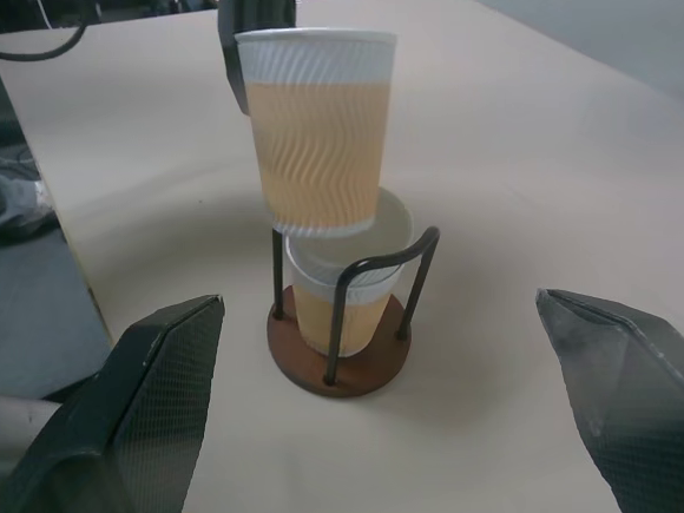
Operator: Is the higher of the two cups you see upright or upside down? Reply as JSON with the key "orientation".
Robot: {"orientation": "upright"}
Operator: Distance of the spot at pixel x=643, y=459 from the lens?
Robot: 6.9 cm, roughly.
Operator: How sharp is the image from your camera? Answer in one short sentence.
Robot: The image is a bit soft and slightly blurry.
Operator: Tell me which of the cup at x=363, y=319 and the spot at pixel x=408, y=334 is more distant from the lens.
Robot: The spot at pixel x=408, y=334 is farther.
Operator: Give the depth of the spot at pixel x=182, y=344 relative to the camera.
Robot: Maybe 7.7 cm.
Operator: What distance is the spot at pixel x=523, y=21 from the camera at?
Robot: About 83.7 cm from the camera.
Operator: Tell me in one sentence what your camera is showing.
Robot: Two paper cups with tan bands are on view above a pale table, one sitting in a round-based holder with dark metal rails and the other raised just above it, with dark gripper fingers at the sides.
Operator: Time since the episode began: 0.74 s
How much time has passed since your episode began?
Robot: 0.74 seconds
